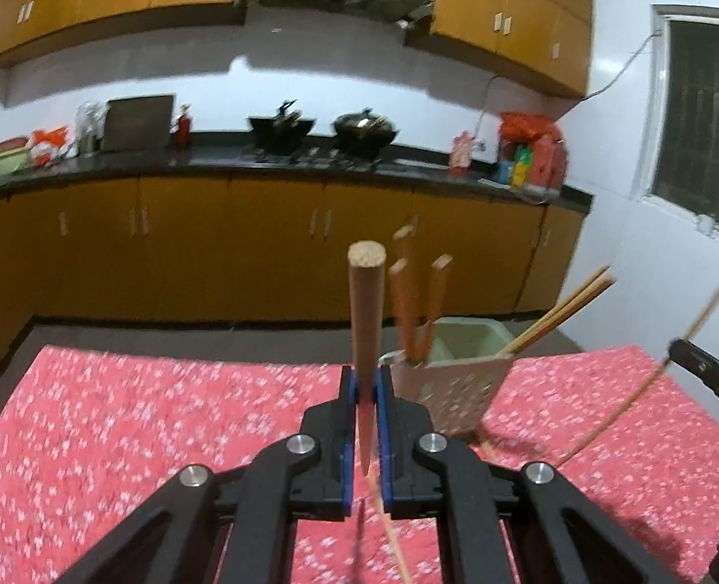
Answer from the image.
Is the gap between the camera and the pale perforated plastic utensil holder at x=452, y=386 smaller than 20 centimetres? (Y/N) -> N
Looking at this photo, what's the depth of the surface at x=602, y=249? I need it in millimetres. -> It's about 1643 millimetres away.
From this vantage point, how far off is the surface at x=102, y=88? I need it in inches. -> I'd estimate 50 inches.
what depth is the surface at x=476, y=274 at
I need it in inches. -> Depth: 68 inches.
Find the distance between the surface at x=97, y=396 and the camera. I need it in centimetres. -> That's 33 centimetres.
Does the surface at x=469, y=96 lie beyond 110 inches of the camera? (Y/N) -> N
